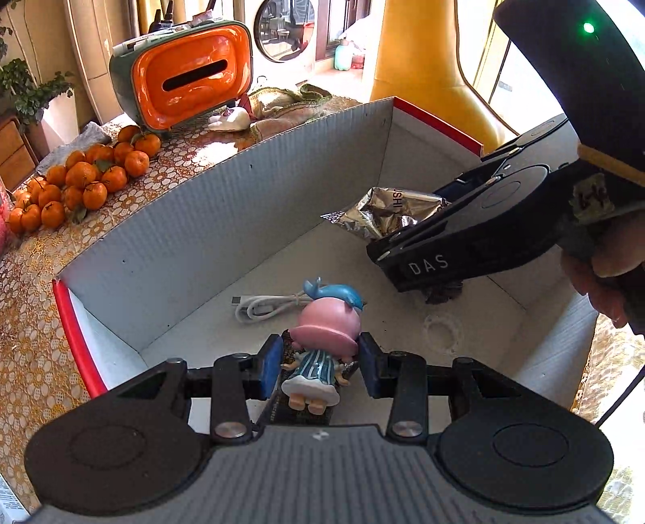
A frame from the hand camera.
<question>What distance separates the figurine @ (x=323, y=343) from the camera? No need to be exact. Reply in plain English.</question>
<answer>The camera sees the figurine @ (x=323, y=343) at a depth of 139 mm.</answer>
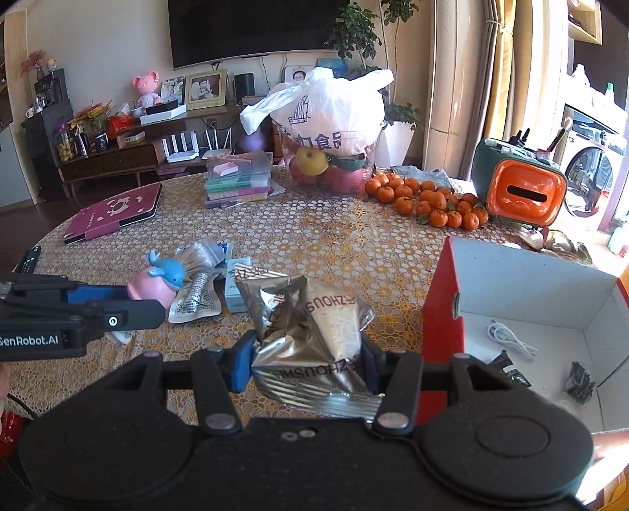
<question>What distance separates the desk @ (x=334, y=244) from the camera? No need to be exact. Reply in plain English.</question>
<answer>The camera sees the desk @ (x=334, y=244) at a depth of 462 mm.</answer>
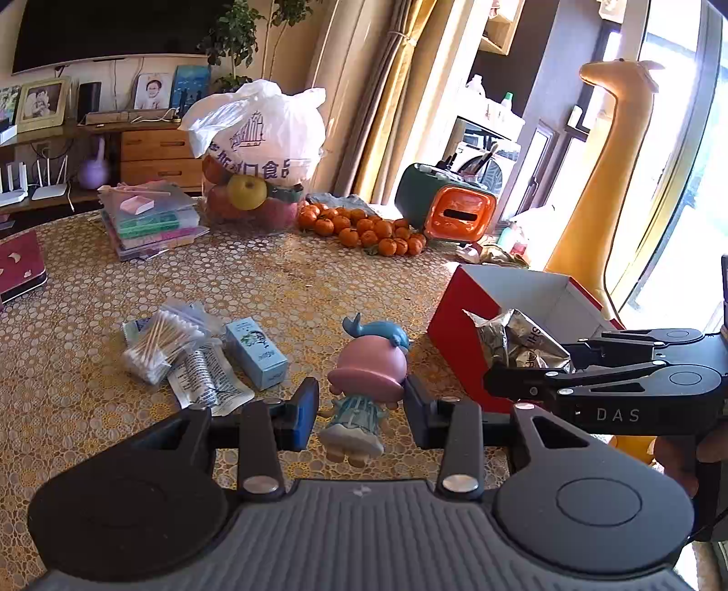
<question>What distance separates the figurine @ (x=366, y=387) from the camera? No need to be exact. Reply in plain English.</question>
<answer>The camera sees the figurine @ (x=366, y=387) at a depth of 138 mm.</answer>
